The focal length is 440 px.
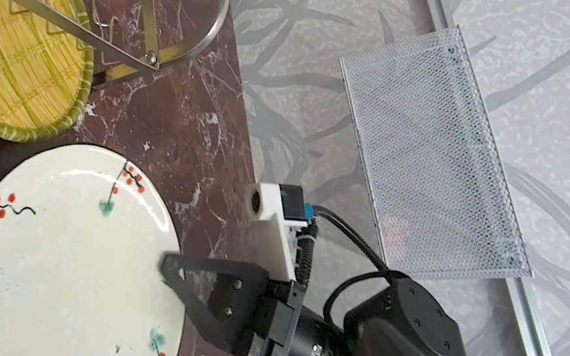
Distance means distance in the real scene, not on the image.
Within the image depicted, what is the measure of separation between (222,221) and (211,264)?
0.30 m

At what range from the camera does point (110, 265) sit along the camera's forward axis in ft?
1.08

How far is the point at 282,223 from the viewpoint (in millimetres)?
412

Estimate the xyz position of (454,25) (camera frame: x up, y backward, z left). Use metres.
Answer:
(0.253, -0.846, -0.281)

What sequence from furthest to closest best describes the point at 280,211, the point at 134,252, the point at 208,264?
the point at 280,211, the point at 208,264, the point at 134,252

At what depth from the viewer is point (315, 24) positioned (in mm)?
922

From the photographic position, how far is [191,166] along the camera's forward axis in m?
0.60

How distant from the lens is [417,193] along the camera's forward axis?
852 mm

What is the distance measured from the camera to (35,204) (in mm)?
264

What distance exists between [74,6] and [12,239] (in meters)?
0.21

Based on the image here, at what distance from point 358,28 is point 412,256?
0.40 m

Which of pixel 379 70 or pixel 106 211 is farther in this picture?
pixel 379 70

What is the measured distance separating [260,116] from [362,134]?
231 mm

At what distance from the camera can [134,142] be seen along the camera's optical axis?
0.46 metres

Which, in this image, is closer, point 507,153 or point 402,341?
point 402,341

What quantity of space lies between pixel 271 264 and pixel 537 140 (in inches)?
23.55

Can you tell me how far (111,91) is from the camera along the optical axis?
426 mm

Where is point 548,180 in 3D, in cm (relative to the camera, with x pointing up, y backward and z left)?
(0.9, -83.8, -38.5)

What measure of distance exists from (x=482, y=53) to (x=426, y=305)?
583mm

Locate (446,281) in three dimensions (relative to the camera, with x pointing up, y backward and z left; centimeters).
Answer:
(-14.6, -86.0, -24.2)

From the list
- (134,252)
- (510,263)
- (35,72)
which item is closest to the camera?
(35,72)

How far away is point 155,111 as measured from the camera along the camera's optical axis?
1.686ft

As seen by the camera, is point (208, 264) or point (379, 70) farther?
point (379, 70)
